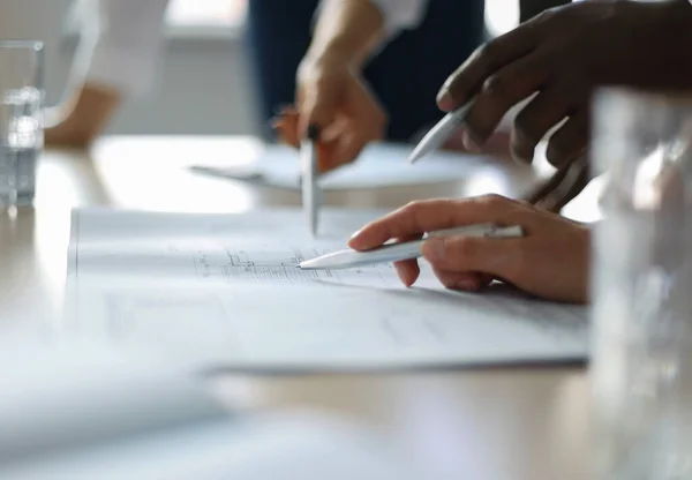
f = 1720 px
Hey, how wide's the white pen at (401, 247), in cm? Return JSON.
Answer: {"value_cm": 1.0}
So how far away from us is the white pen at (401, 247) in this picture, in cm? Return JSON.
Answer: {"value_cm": 100.3}
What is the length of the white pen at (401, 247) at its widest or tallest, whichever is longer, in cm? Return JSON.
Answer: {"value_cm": 13.2}
